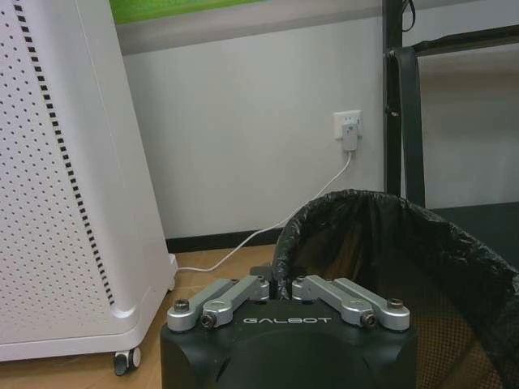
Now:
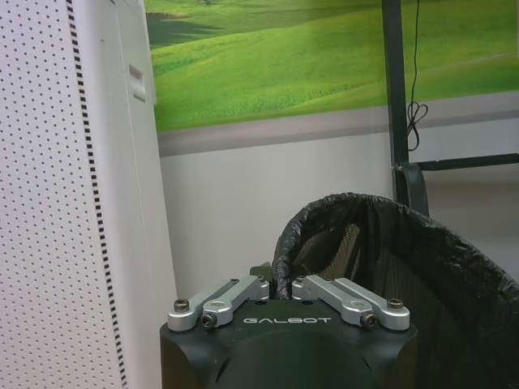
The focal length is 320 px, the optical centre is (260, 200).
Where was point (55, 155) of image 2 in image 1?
out of view
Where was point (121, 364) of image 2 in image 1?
[98, 259]
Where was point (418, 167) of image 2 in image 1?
[413, 50]
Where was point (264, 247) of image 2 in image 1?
[247, 153]
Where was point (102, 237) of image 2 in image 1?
[55, 124]
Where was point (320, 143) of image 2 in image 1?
[305, 31]
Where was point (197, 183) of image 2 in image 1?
[170, 85]
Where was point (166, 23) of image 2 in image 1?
out of view
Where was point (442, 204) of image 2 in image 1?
[435, 99]
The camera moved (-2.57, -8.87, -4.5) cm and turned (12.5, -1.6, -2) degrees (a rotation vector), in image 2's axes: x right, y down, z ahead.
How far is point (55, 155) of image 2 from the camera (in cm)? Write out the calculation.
Same point in image 1: out of view, so can't triangulate
Estimated depth: about 57.2 cm
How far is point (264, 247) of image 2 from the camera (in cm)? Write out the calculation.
Same point in image 1: (247, 153)
Lens distortion: small
Corrected for the turn = (247, 153) rotated by (-12.5, 1.6, 2) degrees = (256, 223)
Shift in y = 223 - 247 = -24 px
Pixels from centre = 223 - 200 = 23 px
Depth = (focal length * move down - pixels from centre * move ahead) / shift = (320 * (-8.87) - 23 * (-4.5)) / (-24) = (-2838.4 - (-103.5)) / (-24) = -2734.9 / (-24) = 114.0 cm
